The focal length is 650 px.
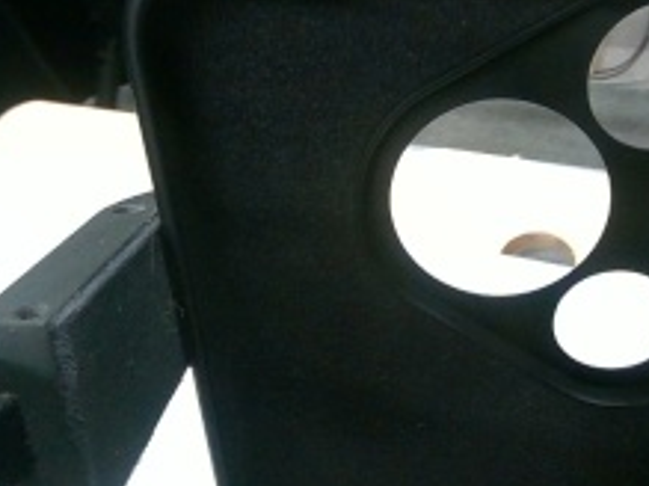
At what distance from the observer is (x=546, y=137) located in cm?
138.1

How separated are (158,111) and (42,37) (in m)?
1.587

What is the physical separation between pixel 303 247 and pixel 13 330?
3.3 cm

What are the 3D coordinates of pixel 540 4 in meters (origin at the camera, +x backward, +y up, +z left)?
(-0.067, 0.026, -0.023)

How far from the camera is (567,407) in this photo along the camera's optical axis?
8.7cm

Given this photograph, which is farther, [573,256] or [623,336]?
[573,256]

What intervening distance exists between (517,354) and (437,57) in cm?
4.1

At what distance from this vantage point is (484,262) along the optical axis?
382 mm

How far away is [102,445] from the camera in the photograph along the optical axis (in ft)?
0.253

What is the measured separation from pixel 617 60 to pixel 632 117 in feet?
0.739

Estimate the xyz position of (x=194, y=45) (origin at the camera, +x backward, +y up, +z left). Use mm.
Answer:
(-76, 23, 15)

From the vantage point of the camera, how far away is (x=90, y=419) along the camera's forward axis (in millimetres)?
75

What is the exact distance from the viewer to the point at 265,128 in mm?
79

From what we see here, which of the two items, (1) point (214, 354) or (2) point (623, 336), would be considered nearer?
(1) point (214, 354)

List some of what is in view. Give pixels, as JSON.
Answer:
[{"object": "phone case", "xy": [481, 280]}]

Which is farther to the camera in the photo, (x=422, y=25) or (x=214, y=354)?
(x=214, y=354)

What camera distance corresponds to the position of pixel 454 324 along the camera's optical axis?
0.278ft

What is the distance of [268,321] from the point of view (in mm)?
90
